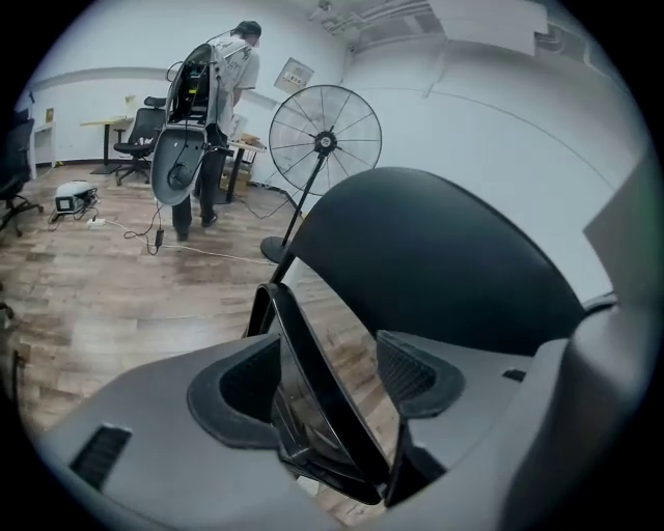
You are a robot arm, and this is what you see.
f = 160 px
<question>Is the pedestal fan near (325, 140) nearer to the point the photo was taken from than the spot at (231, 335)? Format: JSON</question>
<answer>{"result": false}</answer>
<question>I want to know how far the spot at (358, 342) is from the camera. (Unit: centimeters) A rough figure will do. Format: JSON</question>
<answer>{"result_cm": 117}</answer>
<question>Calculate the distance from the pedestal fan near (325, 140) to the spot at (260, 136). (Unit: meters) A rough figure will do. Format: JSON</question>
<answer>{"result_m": 2.12}</answer>
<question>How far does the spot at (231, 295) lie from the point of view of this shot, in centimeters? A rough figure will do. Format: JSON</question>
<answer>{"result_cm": 95}</answer>
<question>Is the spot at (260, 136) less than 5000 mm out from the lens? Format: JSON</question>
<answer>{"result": true}</answer>
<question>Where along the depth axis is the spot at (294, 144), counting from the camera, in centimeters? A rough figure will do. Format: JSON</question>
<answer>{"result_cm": 96}</answer>
